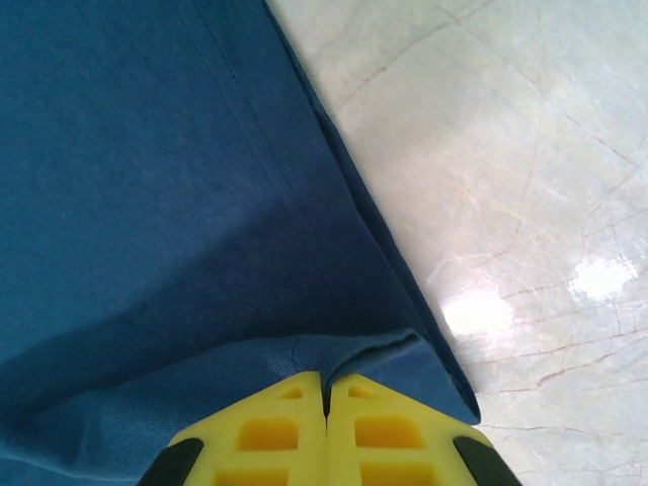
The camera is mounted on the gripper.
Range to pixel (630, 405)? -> Around 5.8 in
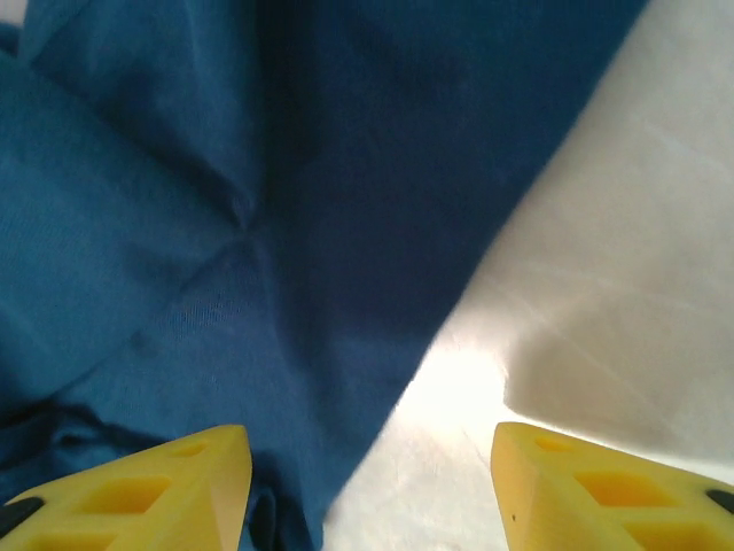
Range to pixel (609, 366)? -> Around 3.5 in
